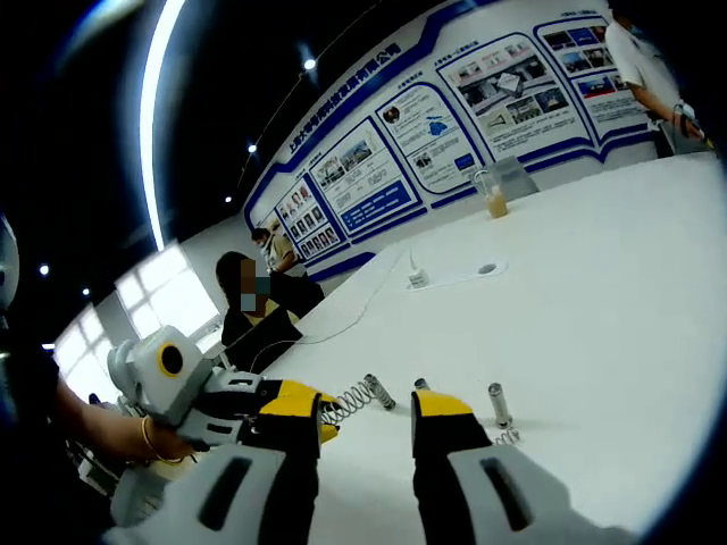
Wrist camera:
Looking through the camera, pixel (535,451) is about 12.1 centimetres away.
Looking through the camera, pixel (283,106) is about 230.3 centimetres away.
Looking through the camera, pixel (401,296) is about 58.0 centimetres away.
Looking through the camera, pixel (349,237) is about 314.7 centimetres away.
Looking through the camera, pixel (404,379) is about 31.0 centimetres away.
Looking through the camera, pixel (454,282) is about 49.6 centimetres away.
